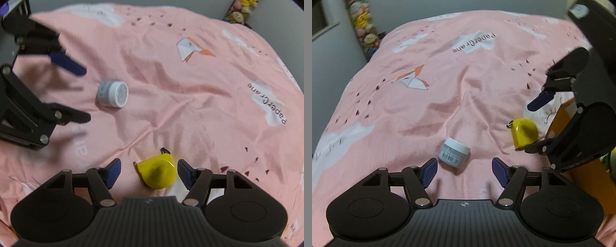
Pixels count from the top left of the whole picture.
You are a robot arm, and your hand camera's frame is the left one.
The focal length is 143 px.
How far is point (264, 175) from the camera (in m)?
0.24
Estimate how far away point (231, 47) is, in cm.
35.3
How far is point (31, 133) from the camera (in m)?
0.07
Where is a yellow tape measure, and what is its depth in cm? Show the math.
Location: (157, 172)
Edges: (141, 179), (174, 163)
Apparent size = √((174 − 141)² + (179 − 163)²) = 37 px
True size ≈ 5.2 cm
Distance = focal length × true size ÷ apparent size = 143 × 5.2 ÷ 37 = 20.1 cm
